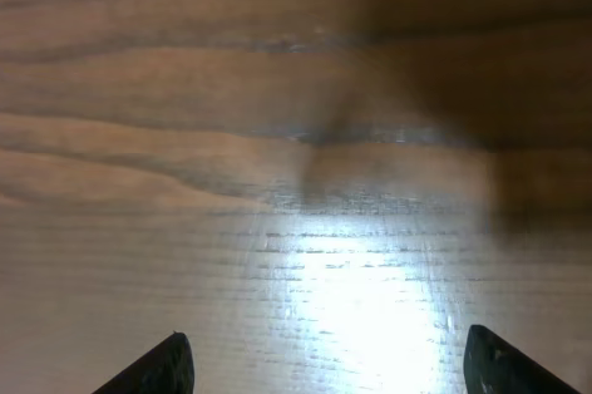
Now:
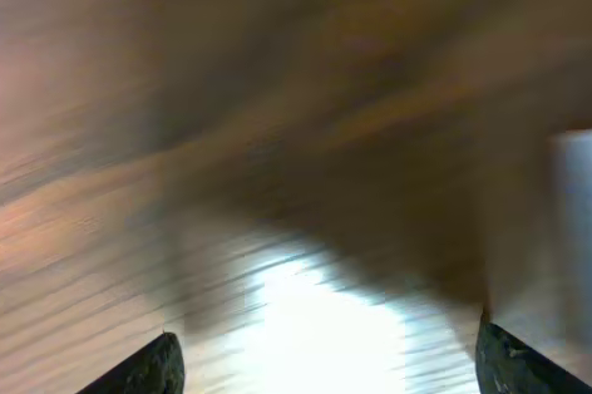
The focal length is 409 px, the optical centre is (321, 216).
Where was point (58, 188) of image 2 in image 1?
[542, 153]
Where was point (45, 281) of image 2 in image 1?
[465, 220]
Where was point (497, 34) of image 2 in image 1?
out of view
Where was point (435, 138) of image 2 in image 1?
out of view
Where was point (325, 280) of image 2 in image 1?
out of view
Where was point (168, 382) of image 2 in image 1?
on the gripper
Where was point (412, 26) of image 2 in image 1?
out of view
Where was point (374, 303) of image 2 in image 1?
out of view
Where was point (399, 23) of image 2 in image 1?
out of view
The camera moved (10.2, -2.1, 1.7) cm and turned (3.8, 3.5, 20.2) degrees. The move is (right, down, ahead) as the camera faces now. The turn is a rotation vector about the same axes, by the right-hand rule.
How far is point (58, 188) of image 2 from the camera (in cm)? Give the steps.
In image 1: (542, 153)
Lens distortion: small
With the camera's turn undone = (542, 153) rotated by (-3.8, -3.5, -20.2) degrees = (480, 116)
Parallax in x = 480 - 58 = 422 px
Pixels from centre = 480 - 321 = 159 px
Depth = (focal length * move right - pixels from centre * move ahead) / parallax = (409 * 10.2 - 159 * 1.7) / 422 = (4171.8 - 270.3) / 422 = 3901.5 / 422 = 9.2 cm
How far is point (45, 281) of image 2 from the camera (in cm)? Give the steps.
In image 1: (465, 220)
Lens distortion: small
With the camera's turn undone = (465, 220) rotated by (-3.8, -3.5, -20.2) degrees = (435, 202)
Parallax in x = 435 - 45 = 390 px
Pixels from centre = 435 - 321 = 114 px
Depth = (focal length * move right - pixels from centre * move ahead) / parallax = (409 * 10.2 - 114 * 1.7) / 390 = (4171.8 - 193.8) / 390 = 3978 / 390 = 10.2 cm
